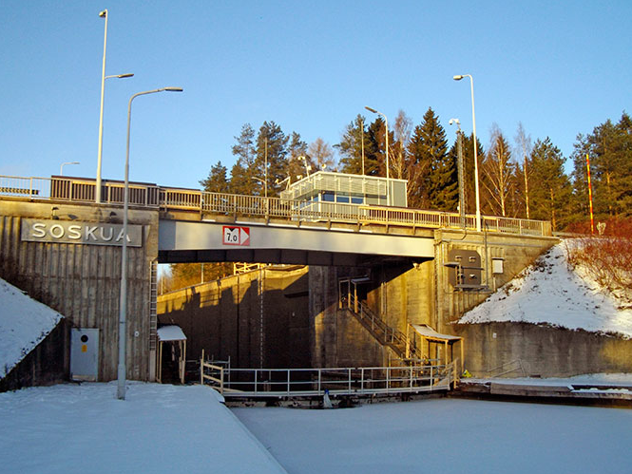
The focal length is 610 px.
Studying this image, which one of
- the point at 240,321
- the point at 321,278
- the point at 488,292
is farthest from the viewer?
the point at 240,321

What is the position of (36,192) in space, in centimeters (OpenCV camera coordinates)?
(-1182, -189, 2571)

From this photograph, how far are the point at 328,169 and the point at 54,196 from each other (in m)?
52.9

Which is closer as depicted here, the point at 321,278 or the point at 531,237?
the point at 531,237

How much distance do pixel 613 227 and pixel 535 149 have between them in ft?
113

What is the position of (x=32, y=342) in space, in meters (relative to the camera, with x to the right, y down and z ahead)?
(-10.00, 3.73, 21.32)

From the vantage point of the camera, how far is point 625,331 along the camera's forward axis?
30.1m

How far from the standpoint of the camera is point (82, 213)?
26359 mm

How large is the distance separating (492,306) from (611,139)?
120 feet

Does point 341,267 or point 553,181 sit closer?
point 341,267

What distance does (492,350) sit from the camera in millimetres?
33052

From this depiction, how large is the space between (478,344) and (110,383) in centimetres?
1966

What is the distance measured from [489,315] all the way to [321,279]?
15433 mm

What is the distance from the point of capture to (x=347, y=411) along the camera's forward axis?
25802 mm

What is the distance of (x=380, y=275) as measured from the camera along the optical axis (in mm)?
41033

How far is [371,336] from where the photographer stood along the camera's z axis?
3812cm

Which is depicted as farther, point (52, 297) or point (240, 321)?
point (240, 321)

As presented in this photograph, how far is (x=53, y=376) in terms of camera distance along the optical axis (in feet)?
75.9

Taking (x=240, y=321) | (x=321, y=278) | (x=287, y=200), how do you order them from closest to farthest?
(x=287, y=200) → (x=321, y=278) → (x=240, y=321)

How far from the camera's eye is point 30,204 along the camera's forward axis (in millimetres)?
25510

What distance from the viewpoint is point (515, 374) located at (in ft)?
104

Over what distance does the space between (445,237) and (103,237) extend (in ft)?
64.4

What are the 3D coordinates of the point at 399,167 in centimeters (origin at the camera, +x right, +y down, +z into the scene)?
(804, -666, 5845)
